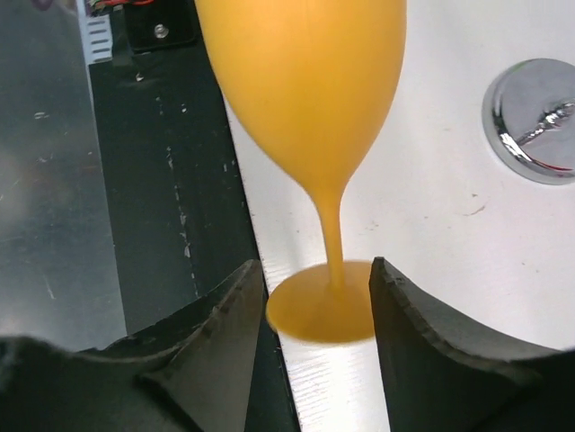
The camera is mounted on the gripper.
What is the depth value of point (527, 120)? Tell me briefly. The distance between the lens and point (527, 120) is 40 cm.
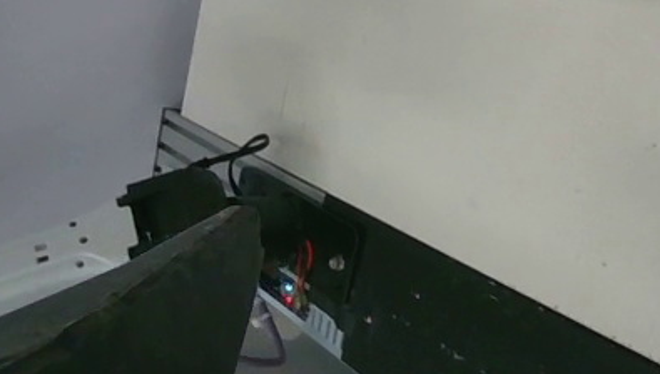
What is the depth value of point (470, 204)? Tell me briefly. The distance between the lens and point (470, 204) is 52 cm.
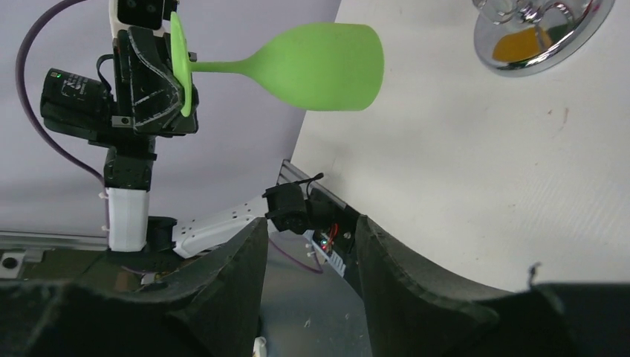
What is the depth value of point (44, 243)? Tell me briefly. The distance between the lens and point (44, 243) is 76 cm.
